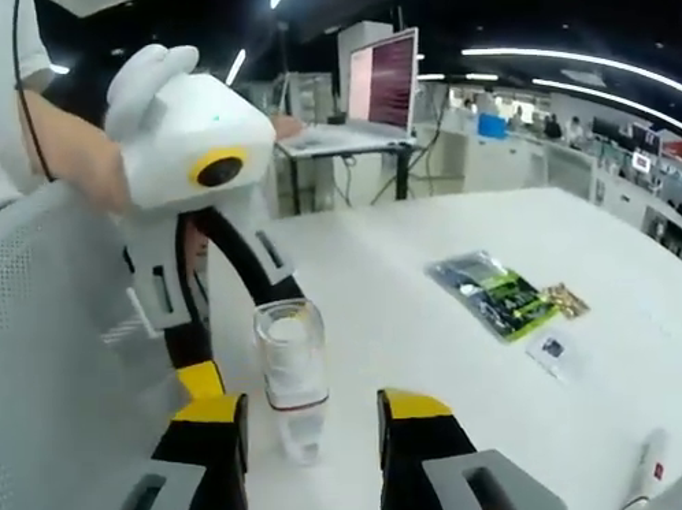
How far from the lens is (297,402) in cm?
11.7

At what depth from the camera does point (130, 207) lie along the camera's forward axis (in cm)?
12.5

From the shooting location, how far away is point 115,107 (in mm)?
85

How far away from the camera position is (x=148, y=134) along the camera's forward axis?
97mm

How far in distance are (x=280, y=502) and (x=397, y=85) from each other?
682mm

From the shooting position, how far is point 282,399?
0.379 ft

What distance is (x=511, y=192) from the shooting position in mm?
750

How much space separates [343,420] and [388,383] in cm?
5.1

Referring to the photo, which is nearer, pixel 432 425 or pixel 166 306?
pixel 432 425

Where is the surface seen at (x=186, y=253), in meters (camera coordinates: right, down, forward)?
(-0.090, -0.001, 0.154)

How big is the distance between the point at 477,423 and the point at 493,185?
273.5 cm

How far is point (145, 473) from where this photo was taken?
0.04 metres

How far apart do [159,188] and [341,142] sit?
494mm

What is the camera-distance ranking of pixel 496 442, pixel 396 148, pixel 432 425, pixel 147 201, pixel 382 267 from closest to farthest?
1. pixel 432 425
2. pixel 147 201
3. pixel 496 442
4. pixel 382 267
5. pixel 396 148

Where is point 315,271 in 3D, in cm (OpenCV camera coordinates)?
(-3.3, 2.1, 37.3)

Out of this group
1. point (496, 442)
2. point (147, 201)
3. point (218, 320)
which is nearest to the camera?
point (147, 201)

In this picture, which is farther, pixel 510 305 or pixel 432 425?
pixel 510 305

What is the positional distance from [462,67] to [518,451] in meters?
5.47

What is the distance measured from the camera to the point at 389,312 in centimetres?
29.9

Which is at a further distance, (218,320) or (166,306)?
(218,320)

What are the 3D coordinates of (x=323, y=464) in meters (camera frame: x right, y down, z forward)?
(-0.008, 0.139, 0.156)

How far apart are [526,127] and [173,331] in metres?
5.17

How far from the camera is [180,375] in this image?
12.4cm
